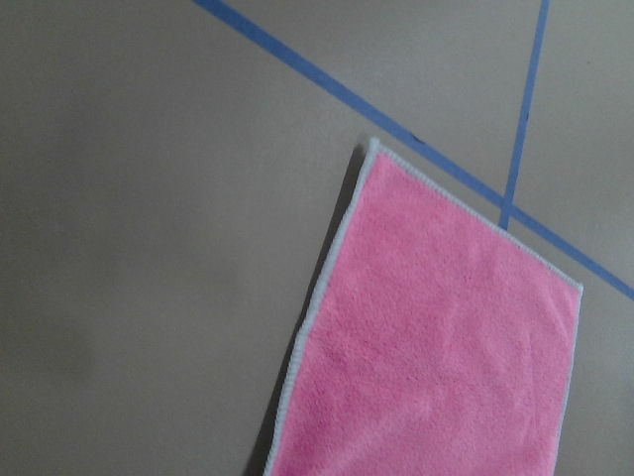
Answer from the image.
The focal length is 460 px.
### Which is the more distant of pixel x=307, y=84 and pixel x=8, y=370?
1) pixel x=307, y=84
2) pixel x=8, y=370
1

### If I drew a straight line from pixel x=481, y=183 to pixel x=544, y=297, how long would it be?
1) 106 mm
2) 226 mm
1

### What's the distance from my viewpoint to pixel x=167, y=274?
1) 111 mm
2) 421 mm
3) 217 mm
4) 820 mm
3

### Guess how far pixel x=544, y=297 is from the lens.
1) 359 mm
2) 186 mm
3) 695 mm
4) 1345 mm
1

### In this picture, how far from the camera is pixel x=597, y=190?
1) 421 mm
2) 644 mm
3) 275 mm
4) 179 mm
1

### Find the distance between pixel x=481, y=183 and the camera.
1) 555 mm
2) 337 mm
2

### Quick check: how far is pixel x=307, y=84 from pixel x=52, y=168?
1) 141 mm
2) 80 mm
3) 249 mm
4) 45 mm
1

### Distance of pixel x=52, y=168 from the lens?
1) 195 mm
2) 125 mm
1

